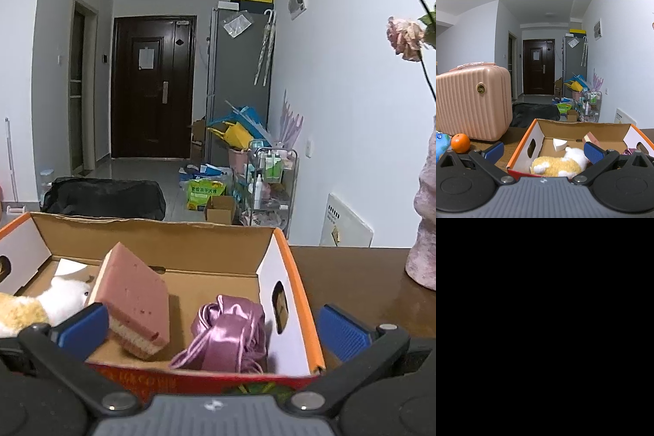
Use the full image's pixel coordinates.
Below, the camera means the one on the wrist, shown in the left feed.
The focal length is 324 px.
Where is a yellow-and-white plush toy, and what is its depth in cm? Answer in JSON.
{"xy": [18, 307], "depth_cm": 22.0}
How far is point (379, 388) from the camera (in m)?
0.055
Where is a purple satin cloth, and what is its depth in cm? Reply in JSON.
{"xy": [226, 334], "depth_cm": 20.2}
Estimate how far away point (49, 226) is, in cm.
38.6
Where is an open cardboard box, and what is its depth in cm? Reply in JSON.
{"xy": [153, 240], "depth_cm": 38.5}
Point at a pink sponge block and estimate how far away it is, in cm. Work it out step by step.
Location: (136, 299)
Endpoints: (97, 276), (169, 334)
Size in pixels = √((169 - 97)² + (334 - 276)²) = 92 px
Physical size ≈ 7.8 cm
Distance = focal length × physical size / size in pixels = 324 × 7.8 / 92 = 27.5 cm
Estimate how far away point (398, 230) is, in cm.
83.1
